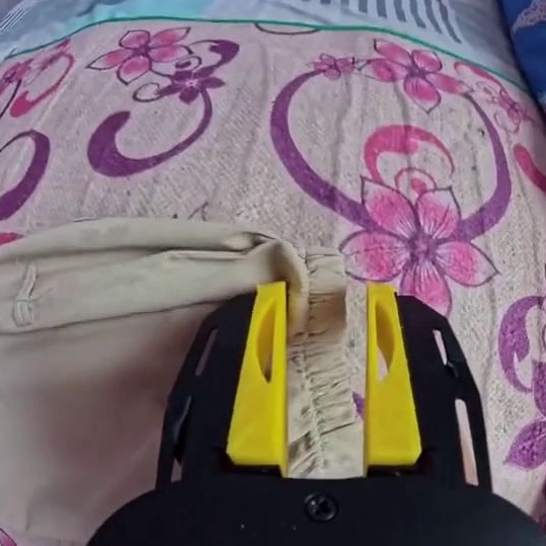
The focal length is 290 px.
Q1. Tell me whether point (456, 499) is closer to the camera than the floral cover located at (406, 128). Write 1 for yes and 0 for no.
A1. 1

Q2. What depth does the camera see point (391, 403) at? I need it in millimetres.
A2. 65 mm

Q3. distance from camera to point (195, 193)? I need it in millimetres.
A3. 197 mm

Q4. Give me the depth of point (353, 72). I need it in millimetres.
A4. 235 mm

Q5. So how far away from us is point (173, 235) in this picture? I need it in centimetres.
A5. 15.8 cm

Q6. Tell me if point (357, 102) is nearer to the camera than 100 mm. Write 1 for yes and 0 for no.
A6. 0

